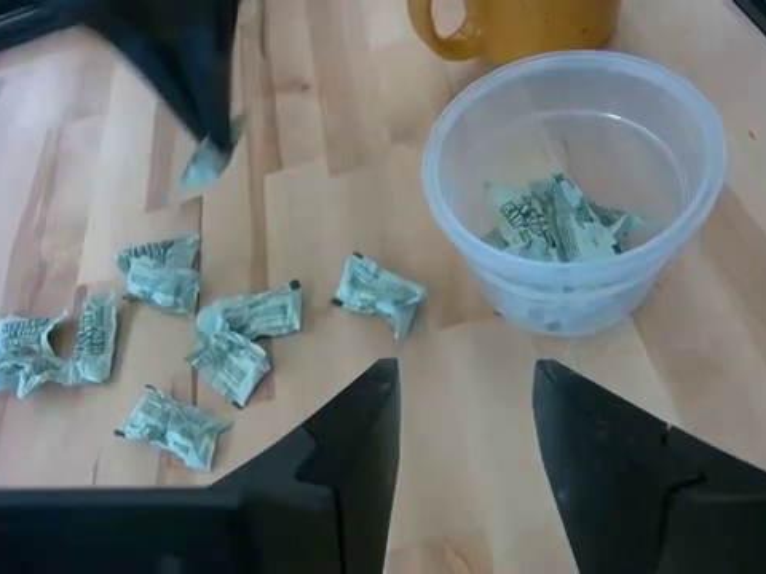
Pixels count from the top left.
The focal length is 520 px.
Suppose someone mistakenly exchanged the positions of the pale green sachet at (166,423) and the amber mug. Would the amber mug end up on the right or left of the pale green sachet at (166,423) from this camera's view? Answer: left
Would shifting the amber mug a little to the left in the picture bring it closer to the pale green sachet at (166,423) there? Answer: yes
